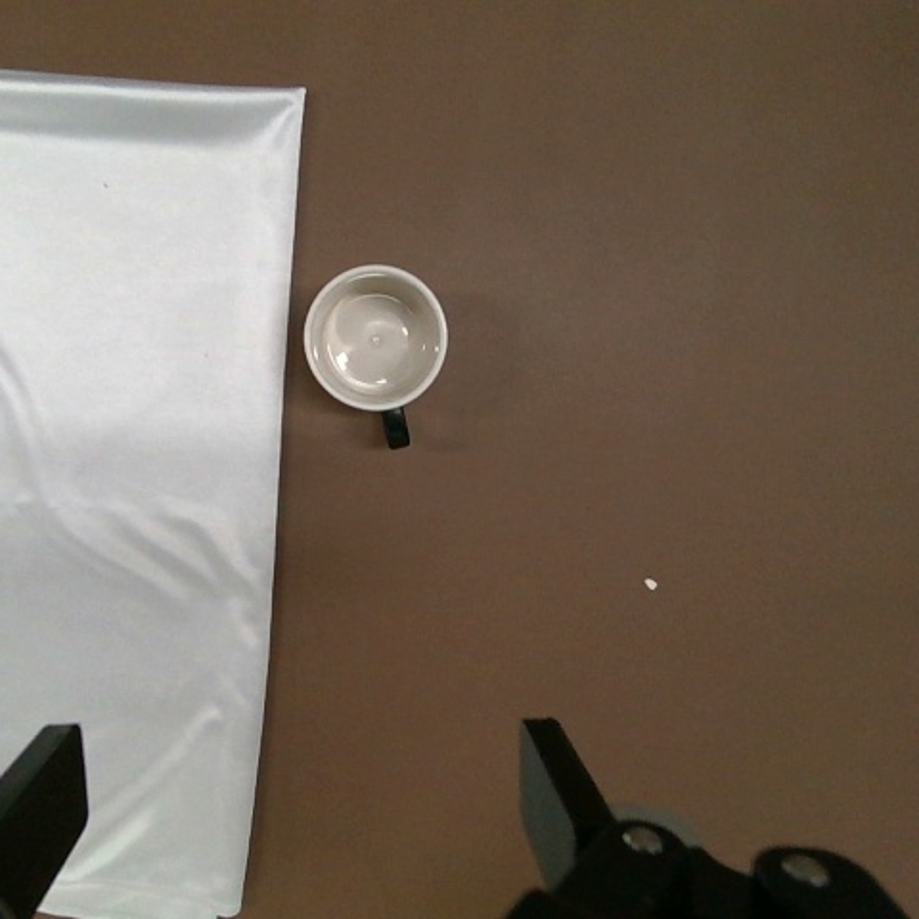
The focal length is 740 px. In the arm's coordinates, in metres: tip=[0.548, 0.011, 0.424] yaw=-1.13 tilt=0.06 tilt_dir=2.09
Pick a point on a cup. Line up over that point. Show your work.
Cup: pixel (376, 324)
Where the gripper would land: (367, 473)
Offset right in the image ≈ 0.007 m
Offset up in the image ≈ 0.115 m
Image right, in the arm's axes = (cos(yaw), sin(yaw)) = (cos(-1.13), sin(-1.13)) = (0.427, -0.904)
Image up, in the arm's axes = (-sin(yaw), cos(yaw)) = (0.904, 0.427)
Move = offset right × image right + offset up × image up = 0.007 × (0.427, -0.904) + 0.115 × (0.904, 0.427) = (0.107, 0.043) m
Target = tip + move = (0.548, 0.011) + (0.107, 0.043) = (0.655, 0.054) m
Length of the move = √(0.107² + 0.043²) = 0.115 m
Lined up before moving (within 0.02 m)? 0.115 ≥ 0.02, so no
